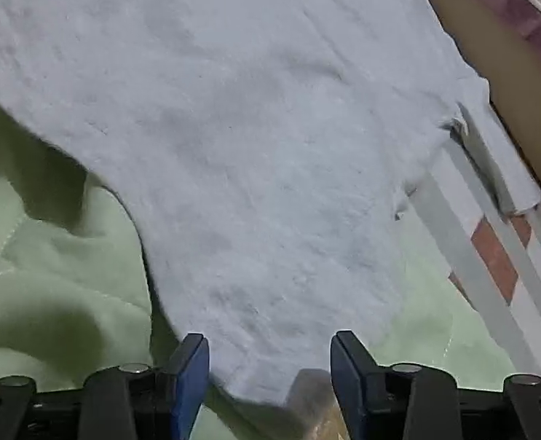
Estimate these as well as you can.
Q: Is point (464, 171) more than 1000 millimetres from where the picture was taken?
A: Nope
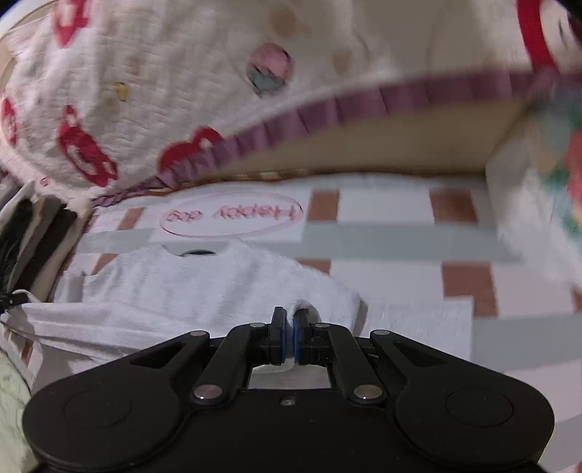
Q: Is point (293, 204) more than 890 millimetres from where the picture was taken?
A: Nope
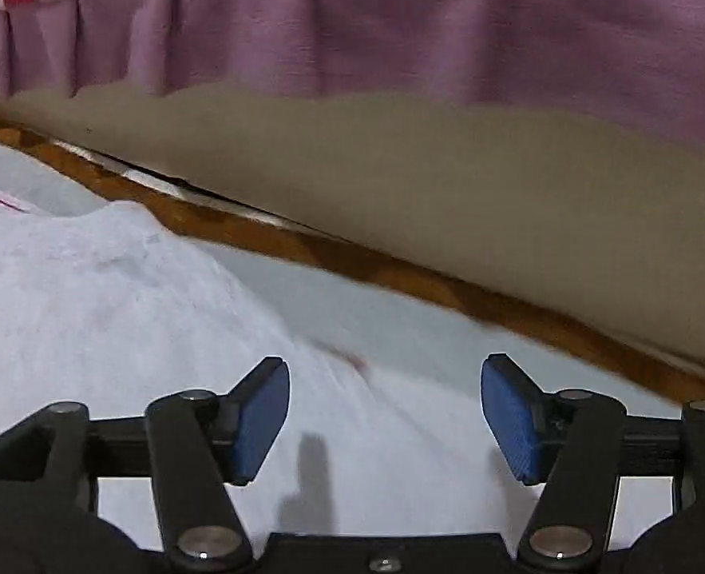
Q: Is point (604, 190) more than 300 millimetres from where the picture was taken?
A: Nope
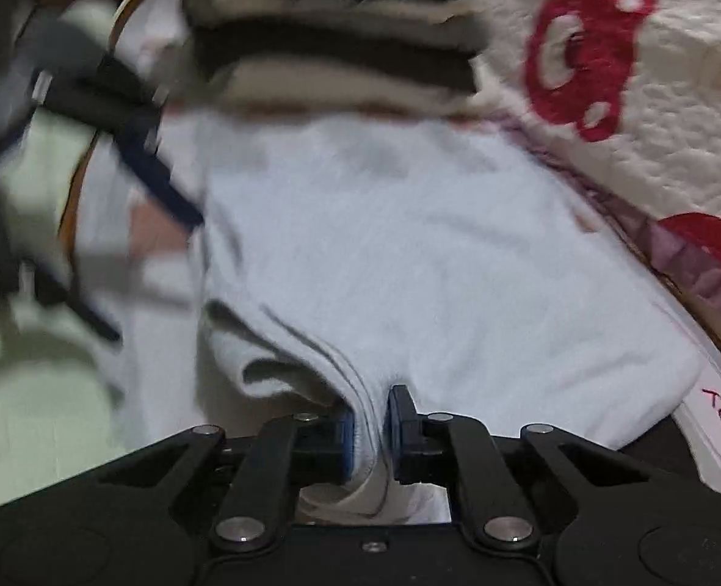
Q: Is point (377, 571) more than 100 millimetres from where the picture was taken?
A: Nope
